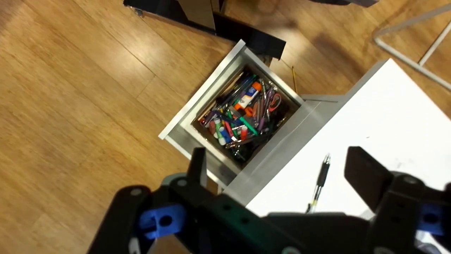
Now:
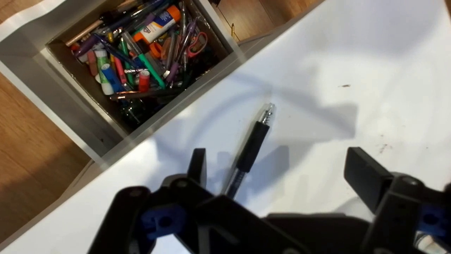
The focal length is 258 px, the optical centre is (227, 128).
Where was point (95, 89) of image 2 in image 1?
[215, 143]
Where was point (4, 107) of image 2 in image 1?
[146, 158]
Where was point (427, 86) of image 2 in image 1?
[419, 128]
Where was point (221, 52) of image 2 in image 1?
[292, 104]
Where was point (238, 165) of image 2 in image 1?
[317, 183]
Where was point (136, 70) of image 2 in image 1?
[238, 127]
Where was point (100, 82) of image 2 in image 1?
[218, 138]
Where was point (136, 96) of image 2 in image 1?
[241, 144]
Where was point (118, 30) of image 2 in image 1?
[225, 105]
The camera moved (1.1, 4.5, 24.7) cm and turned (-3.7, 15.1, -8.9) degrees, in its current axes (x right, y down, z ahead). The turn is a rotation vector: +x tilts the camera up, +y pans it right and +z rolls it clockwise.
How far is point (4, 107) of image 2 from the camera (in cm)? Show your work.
Match in image 1: (146, 158)
Lens distortion: small
Corrected for the turn = (146, 158) rotated by (3.7, -15.1, 8.9) degrees = (60, 124)
Disparity in x = 60 - 4 = 56 px
Pixels from centre = 60 - 227 = -167 px
Depth = (focal length * move right - pixels from centre * move ahead) / disparity = (258 * 1.1 - (-167) * 24.7) / 56 = (283.8 - (-4124.9)) / 56 = 4408.7 / 56 = 78.7 cm
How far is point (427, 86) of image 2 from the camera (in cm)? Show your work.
Match in image 1: (419, 128)
Lens distortion: small
Corrected for the turn = (419, 128) rotated by (3.7, -15.1, 8.9) degrees = (328, 133)
Disparity in x = 328 - 427 = -99 px
Pixels from centre = 328 - 227 = 101 px
Depth = (focal length * move right - pixels from centre * move ahead) / disparity = (258 * 1.1 - 101 * 24.7) / (-99) = (283.8 - 2494.7) / (-99) = -2210.9 / (-99) = 22.3 cm
